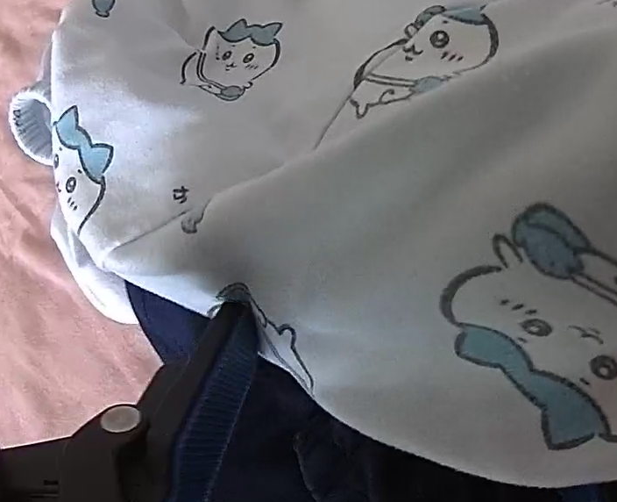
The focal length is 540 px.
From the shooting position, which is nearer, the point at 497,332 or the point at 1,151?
the point at 497,332

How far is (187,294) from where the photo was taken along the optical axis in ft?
0.41

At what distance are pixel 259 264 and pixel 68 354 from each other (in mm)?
137

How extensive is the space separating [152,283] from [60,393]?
10.6 centimetres

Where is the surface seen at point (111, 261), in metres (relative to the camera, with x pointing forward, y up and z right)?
(0.138, -0.004, -0.053)

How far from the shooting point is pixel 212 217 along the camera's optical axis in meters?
0.11

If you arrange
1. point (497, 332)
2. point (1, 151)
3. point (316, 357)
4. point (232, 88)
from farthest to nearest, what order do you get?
point (1, 151), point (232, 88), point (316, 357), point (497, 332)

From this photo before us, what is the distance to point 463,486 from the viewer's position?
0.10 meters

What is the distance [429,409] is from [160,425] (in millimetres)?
43

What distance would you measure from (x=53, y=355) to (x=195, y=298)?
0.395 ft

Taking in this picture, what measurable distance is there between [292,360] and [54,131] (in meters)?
0.10

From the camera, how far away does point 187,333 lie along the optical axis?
0.16 metres

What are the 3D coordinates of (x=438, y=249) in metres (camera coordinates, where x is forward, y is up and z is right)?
(0.079, 0.000, 0.019)

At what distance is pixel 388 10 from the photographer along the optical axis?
13.9cm

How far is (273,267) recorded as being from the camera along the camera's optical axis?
0.343ft

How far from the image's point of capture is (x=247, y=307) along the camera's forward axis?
0.11 metres

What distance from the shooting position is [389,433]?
0.298ft

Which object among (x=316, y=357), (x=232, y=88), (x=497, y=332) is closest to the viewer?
(x=497, y=332)

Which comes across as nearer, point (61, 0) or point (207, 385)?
point (207, 385)

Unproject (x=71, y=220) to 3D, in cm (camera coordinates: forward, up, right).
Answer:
(14.6, 0.7, -6.9)

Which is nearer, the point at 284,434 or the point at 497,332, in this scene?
the point at 497,332

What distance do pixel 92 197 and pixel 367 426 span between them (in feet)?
0.32

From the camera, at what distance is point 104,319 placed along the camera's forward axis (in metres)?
0.20
